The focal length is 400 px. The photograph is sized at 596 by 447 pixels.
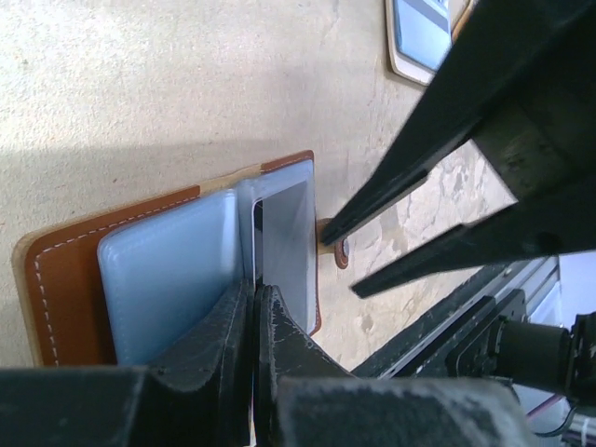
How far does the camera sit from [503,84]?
4.40 inches

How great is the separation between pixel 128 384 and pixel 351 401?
0.018 m

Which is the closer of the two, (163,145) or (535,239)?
(535,239)

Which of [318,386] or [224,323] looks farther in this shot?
[224,323]

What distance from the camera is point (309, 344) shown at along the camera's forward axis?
0.088 meters

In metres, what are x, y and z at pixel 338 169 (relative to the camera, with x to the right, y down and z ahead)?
(0.025, -0.034, 0.252)

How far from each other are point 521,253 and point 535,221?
1.2 centimetres

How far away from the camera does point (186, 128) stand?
17.4cm

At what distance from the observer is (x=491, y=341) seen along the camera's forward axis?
15.68 inches

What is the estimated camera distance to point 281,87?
0.711ft

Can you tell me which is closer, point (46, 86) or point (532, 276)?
point (46, 86)

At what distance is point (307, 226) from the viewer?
177 mm

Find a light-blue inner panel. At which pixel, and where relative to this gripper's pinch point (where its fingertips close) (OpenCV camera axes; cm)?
(166, 270), offset (-1.9, -1.3, -4.6)

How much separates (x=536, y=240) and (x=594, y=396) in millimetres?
296

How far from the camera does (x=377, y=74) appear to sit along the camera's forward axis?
0.932 ft

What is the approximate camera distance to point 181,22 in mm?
172

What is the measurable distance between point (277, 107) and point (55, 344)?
0.516 feet

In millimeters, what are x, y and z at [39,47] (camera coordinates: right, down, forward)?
(-89, -61, 133)
